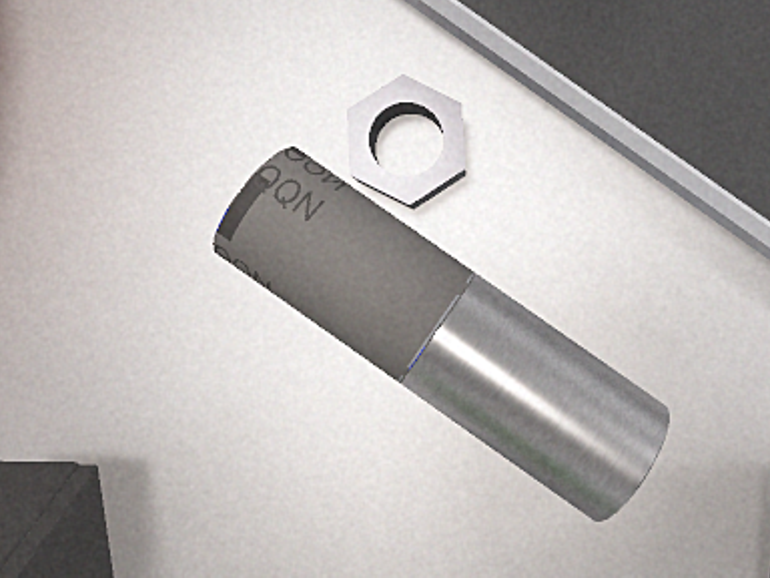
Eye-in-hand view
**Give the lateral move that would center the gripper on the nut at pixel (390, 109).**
Left: 6mm.

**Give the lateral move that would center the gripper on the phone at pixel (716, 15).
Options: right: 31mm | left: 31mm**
right: 31mm

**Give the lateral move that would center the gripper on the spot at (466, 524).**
Right: 2mm.

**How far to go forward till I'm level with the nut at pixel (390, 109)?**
20mm.

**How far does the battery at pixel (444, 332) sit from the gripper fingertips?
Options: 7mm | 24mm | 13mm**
24mm

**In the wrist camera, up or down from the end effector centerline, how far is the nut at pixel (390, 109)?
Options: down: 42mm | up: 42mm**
up: 42mm

